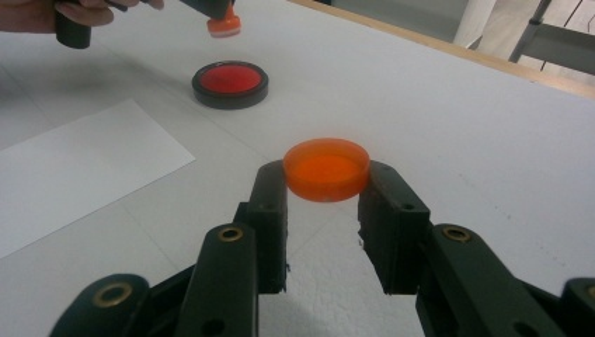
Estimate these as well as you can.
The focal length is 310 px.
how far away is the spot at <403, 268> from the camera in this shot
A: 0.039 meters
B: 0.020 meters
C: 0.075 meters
C
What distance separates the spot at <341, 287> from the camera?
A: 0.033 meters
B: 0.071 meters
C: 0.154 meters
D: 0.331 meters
C
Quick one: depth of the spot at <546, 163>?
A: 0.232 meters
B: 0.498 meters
A
